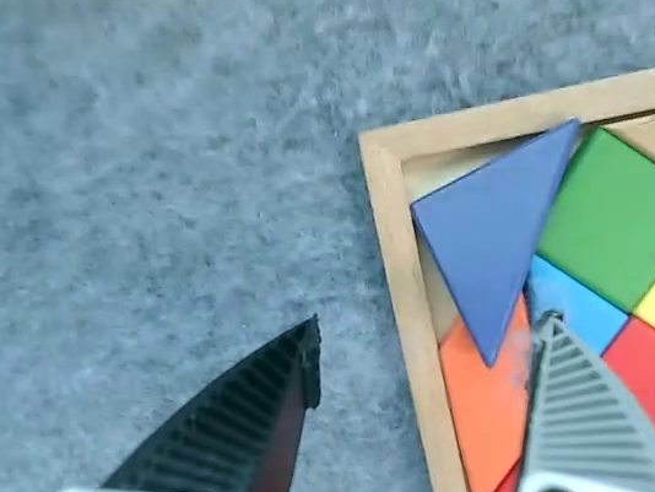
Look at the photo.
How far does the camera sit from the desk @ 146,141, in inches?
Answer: The camera is 6.4 in from the desk @ 146,141.
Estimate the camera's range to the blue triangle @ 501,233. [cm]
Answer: Close to 13.5 cm.
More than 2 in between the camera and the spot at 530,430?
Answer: Yes
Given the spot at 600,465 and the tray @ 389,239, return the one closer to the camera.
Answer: The closer one is the spot at 600,465.
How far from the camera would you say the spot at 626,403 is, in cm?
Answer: Maybe 9.2 cm.
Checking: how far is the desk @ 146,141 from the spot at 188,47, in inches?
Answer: My estimate is 1.1 in.
